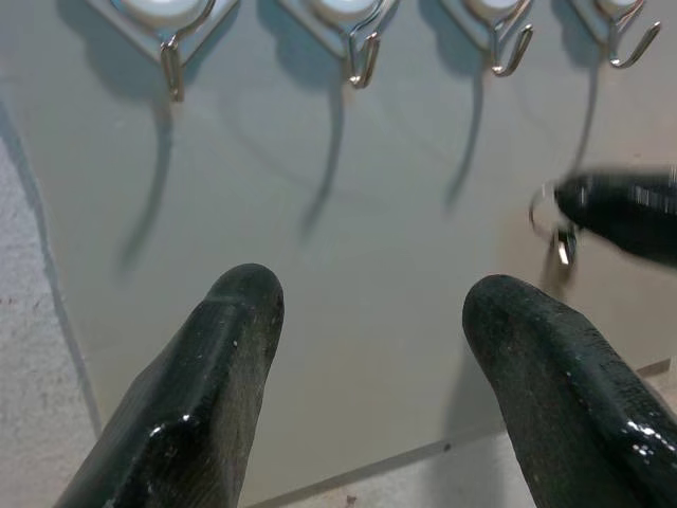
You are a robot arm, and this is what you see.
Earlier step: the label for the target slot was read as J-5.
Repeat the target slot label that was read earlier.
The target slot label was J-5.
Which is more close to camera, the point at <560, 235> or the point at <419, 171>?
the point at <419, 171>
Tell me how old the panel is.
I can't tell the panel's age from the photo.
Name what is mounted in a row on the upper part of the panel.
Metal hooks on white bases
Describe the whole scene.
Two shiny black gripper fingers reach toward a pale grey panel with four metal hooks along its top, which cast long shadows. At the right, a blurry black object is by a thin ring and a small shiny metal piece. A speckled pale surface shows at the left.
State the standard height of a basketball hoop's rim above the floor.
10 feet (about 3.05 m)
